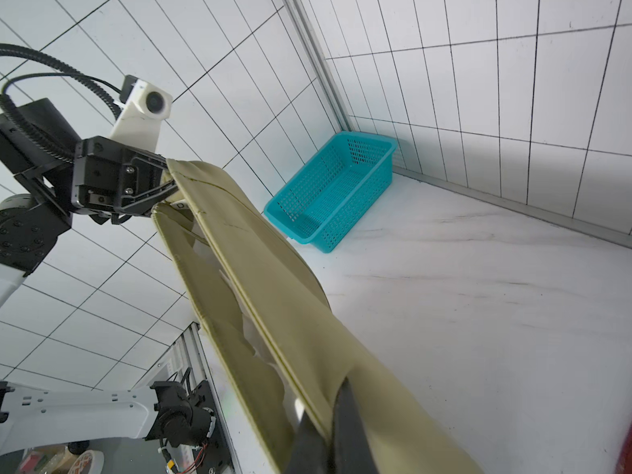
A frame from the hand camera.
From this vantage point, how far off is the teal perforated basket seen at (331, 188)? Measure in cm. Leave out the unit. 87.4
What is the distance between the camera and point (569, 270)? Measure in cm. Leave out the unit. 42.0
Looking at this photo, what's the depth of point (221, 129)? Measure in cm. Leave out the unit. 68.7
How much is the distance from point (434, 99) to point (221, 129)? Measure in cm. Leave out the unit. 49.6
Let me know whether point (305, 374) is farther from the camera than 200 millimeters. No
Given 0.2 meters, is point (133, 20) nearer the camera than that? No
